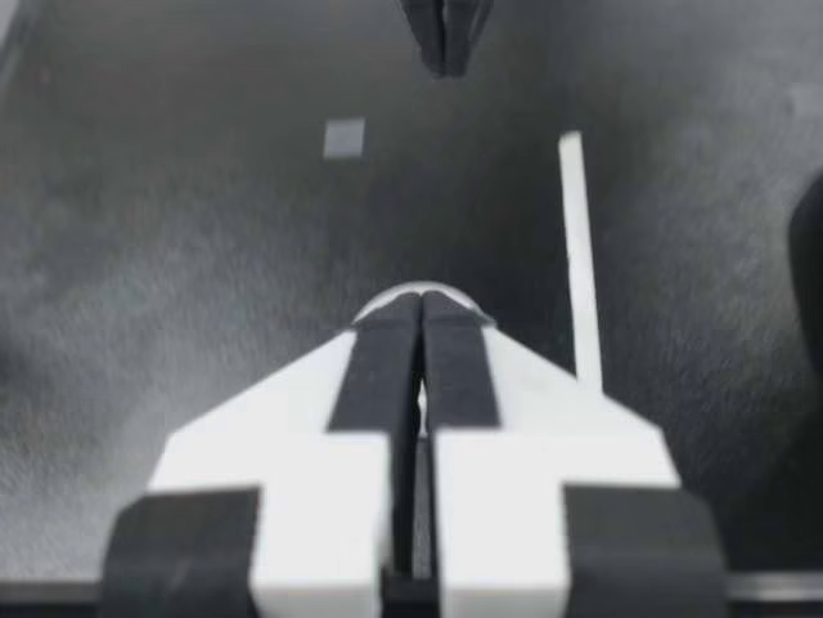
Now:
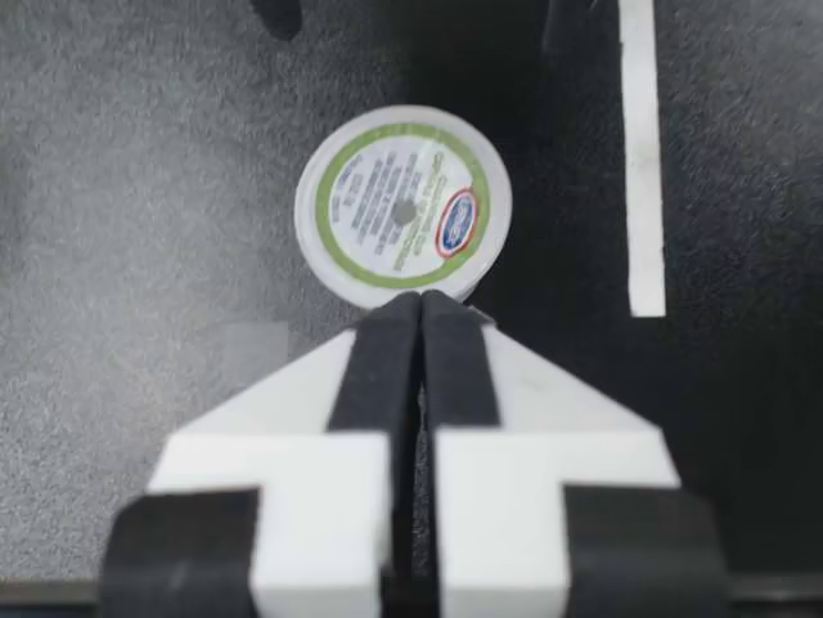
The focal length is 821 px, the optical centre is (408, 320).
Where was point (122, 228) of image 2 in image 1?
[220, 364]
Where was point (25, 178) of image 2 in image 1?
[154, 332]
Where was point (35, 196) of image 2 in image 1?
[160, 344]
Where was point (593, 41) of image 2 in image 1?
[545, 242]
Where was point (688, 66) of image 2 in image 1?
[609, 256]
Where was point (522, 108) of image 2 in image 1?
[498, 283]
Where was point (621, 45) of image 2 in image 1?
[564, 244]
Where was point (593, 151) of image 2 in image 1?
[547, 309]
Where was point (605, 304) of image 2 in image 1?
hidden
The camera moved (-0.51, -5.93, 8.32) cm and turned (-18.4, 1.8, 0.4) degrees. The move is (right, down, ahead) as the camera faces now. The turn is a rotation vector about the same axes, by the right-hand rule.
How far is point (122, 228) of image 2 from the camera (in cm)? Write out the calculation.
Match in image 1: (220, 364)
Lens distortion: small
With the camera's turn undone = (220, 364) rotated by (18.4, -1.8, -0.4) degrees = (185, 96)
Shift in y = 96 - 228 = -132 px
Pixels from centre = 96 - 320 = -224 px
Depth = (focal length * move down - pixels from centre * move ahead) / shift = (821 * (-5.93) - (-224) * 8.32) / (-132) = (-4868.53 - (-1863.68)) / (-132) = -3004.85 / (-132) = 22.8 cm
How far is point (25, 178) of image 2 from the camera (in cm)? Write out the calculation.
Match in image 1: (154, 332)
Lens distortion: small
With the camera's turn undone = (154, 332) rotated by (18.4, -1.8, -0.4) degrees = (111, 61)
Shift in y = 61 - 178 = -117 px
Pixels from centre = 61 - 320 = -259 px
Depth = (focal length * move down - pixels from centre * move ahead) / shift = (821 * (-5.93) - (-259) * 8.32) / (-117) = (-4868.53 - (-2154.88)) / (-117) = -2713.65 / (-117) = 23.2 cm
